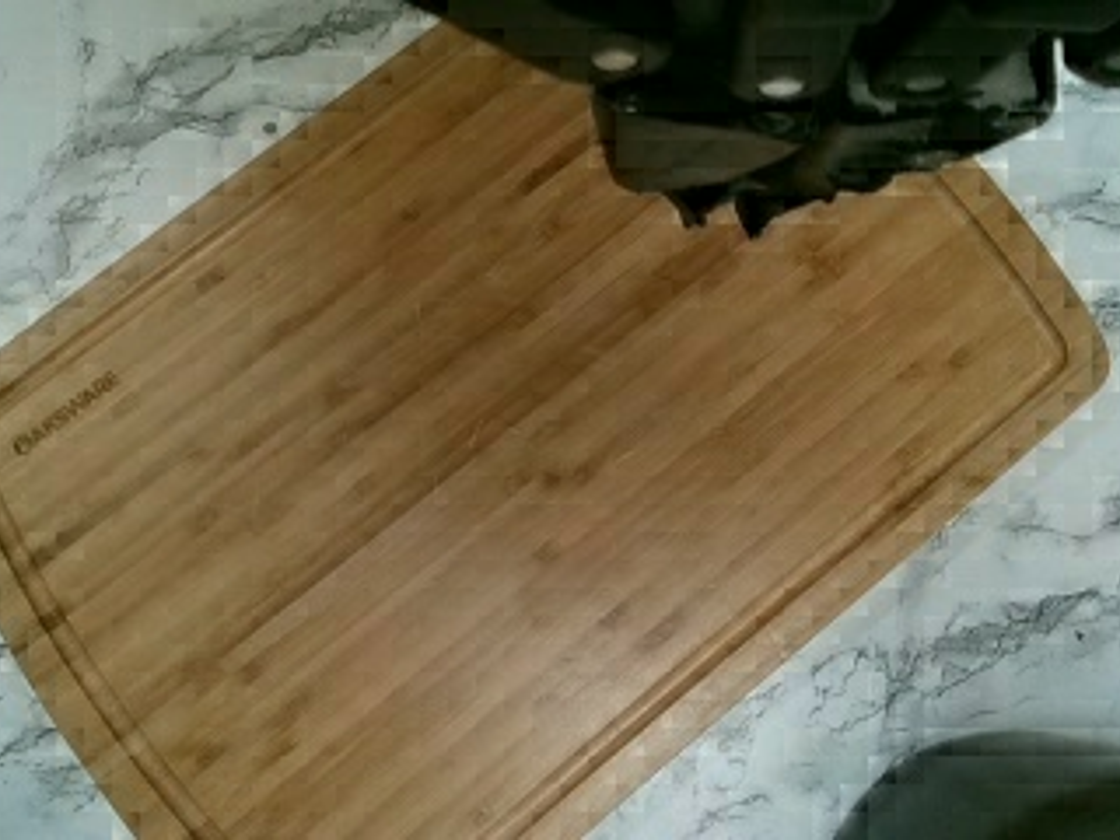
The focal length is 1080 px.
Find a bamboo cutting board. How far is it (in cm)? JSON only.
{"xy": [477, 509], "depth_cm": 42.3}
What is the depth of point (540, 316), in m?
0.439
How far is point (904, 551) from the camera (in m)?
0.421
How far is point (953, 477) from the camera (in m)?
0.425
